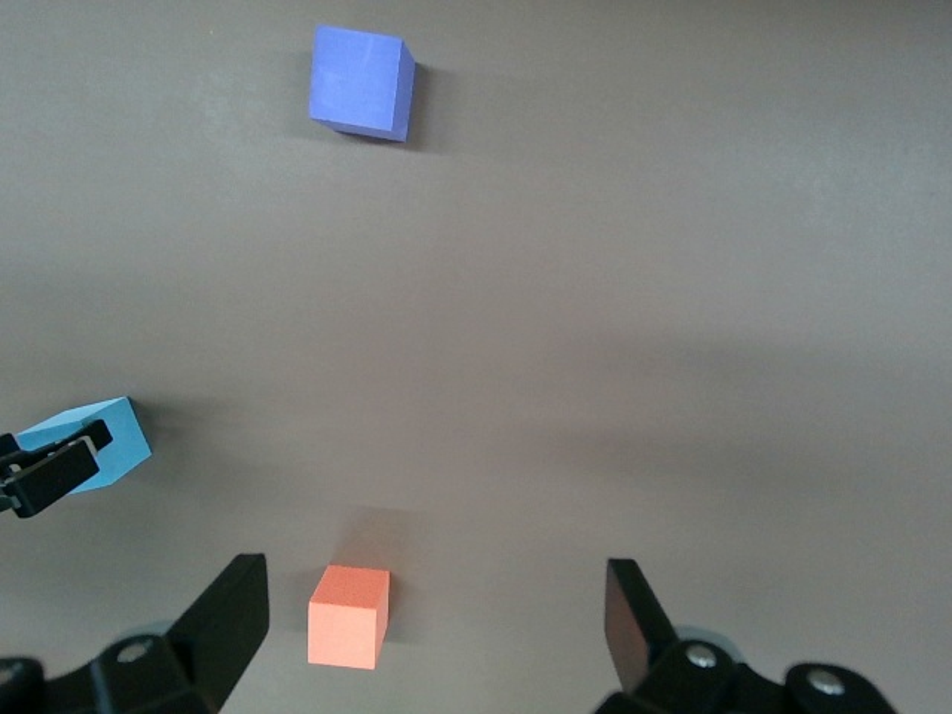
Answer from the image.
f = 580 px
From the camera's view, which way, right or left, would the gripper need to slide to meet the blue block at pixel (109, 441)?
left
If you slide a card upward over the picture from the bottom, which of the purple block at pixel (360, 82) or the orange block at pixel (350, 616) disappears sooner?
the orange block
A tight bounding box around the purple block at pixel (360, 82) must grow to also include the blue block at pixel (109, 441). Which side edge has to be pushed outward, the left or right one?
left
